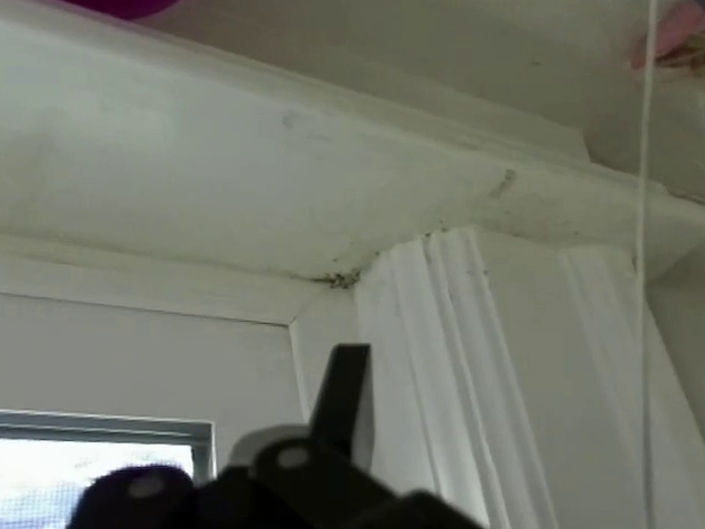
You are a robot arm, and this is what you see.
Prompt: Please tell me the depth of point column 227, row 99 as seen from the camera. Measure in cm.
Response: About 24.0 cm from the camera.

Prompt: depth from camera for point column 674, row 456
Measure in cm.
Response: It's about 29.4 cm away.

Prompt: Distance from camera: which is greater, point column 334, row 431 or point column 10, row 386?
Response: Probably point column 10, row 386.

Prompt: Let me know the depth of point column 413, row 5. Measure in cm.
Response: I'd say 30.8 cm.

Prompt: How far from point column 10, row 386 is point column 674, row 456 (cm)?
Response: Approximately 22.4 cm.

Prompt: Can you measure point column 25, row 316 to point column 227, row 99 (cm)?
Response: Somewhere around 9.5 cm.

